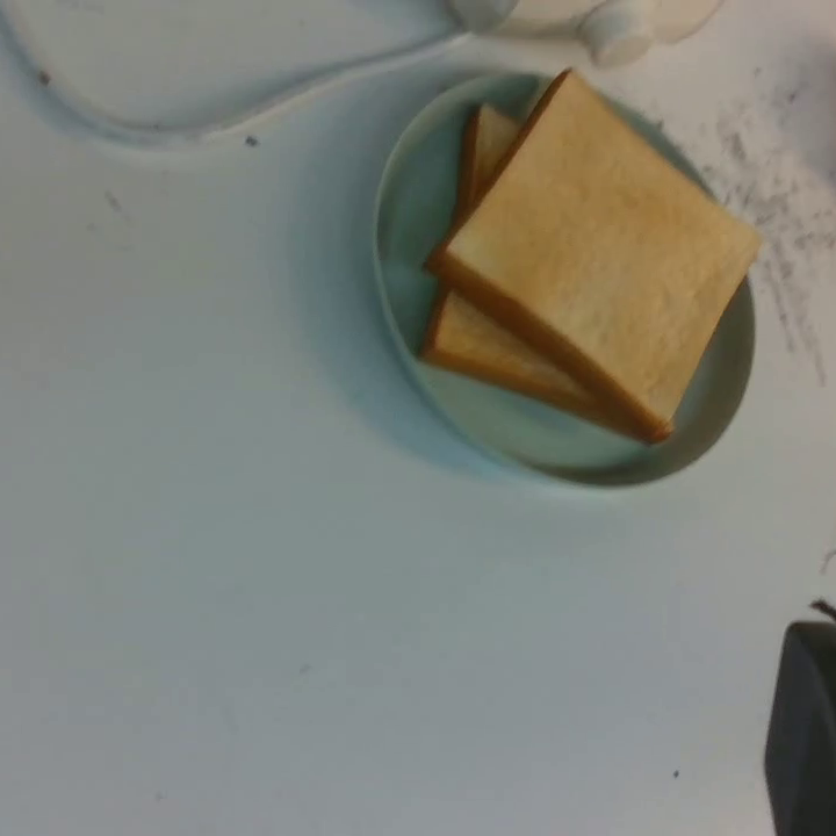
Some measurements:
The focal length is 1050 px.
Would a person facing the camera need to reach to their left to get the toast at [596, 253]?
yes

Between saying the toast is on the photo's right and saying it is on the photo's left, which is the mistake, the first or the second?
the second

